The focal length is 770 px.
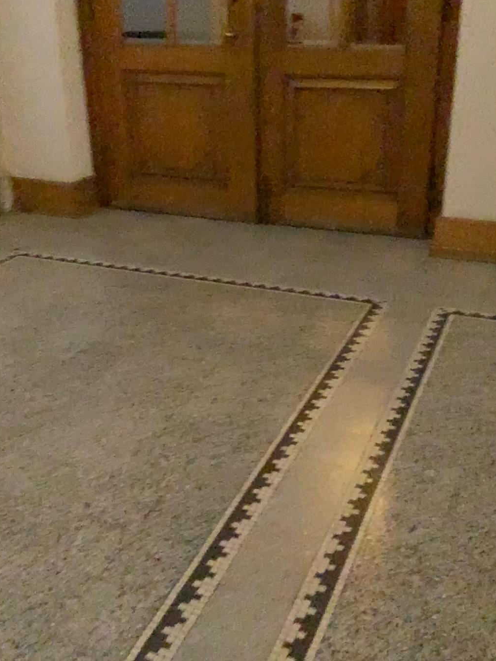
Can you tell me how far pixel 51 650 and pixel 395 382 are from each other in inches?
63.4

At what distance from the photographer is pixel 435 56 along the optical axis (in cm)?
408

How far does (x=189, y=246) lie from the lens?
14.6ft

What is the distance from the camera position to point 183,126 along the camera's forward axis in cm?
479

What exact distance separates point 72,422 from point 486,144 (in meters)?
2.52

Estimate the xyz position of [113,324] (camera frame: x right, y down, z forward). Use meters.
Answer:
(-0.60, -0.03, 3.47)

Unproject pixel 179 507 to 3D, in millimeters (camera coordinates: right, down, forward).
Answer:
(-201, 515, 2284)

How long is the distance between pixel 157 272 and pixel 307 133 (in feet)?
4.15

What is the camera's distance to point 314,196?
4.64m

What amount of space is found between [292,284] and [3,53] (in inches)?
96.0

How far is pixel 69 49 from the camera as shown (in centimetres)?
479

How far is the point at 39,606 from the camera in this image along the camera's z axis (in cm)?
194

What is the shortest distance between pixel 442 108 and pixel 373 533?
9.08 ft

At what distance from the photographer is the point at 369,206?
4.55 metres

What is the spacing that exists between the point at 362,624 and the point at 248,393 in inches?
45.4

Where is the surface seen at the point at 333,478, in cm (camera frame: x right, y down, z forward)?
(26, 45, 240)

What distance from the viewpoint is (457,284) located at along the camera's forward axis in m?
3.87

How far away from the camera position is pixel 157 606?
6.32 ft
